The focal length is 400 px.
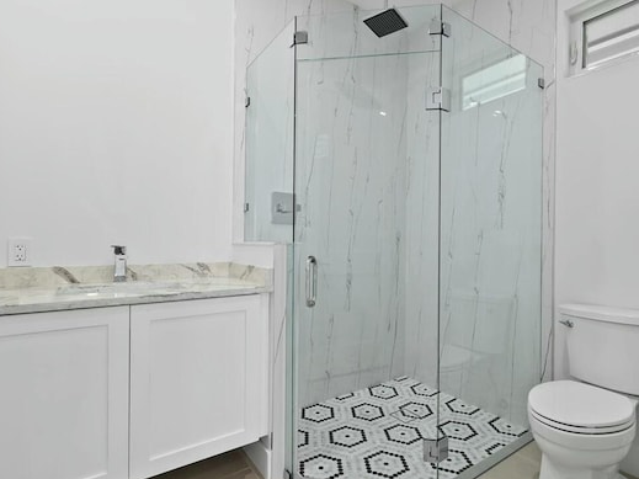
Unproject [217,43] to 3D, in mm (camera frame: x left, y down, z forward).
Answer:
(552, -1066, 2214)

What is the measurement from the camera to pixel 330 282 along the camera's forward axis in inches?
77.8

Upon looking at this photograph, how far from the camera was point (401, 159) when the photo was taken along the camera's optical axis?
2.05m

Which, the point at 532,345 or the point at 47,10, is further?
the point at 532,345

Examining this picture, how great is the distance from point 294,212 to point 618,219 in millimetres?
1539

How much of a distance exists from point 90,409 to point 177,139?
1.29m

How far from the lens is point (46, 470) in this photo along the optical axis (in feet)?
4.44

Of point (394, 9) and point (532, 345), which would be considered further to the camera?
point (532, 345)

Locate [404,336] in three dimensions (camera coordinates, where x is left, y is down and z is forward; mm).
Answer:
(-483, 550, 2215)

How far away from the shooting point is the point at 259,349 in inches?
70.9

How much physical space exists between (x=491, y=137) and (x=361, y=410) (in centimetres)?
166

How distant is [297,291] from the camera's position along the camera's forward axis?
1837mm

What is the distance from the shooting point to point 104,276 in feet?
6.22

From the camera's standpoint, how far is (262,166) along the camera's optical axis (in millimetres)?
2184

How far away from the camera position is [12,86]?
5.65ft

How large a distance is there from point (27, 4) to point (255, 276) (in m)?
1.49

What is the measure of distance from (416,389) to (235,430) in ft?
3.14

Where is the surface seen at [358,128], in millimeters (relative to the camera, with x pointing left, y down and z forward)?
(-207, -573, 2054)

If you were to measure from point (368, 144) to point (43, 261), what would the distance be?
1.58 metres

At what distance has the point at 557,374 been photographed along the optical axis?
2.06 meters
